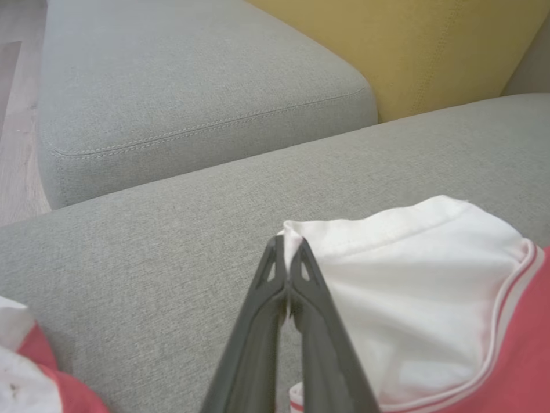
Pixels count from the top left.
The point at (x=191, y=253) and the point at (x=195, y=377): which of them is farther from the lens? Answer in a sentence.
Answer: The point at (x=191, y=253) is more distant.
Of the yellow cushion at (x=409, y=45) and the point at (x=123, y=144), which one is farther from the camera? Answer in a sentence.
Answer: That would be the yellow cushion at (x=409, y=45).
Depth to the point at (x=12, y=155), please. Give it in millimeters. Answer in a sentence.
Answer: I'd estimate 879 mm.
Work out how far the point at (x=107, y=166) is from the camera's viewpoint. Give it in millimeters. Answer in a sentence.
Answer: I'd say 365 mm.
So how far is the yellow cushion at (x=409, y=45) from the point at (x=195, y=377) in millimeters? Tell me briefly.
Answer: 578 mm
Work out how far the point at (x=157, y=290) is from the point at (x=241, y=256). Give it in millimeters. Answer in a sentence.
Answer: It comes to 58 mm.
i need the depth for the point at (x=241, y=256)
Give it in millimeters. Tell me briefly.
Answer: Roughly 199 mm from the viewpoint.
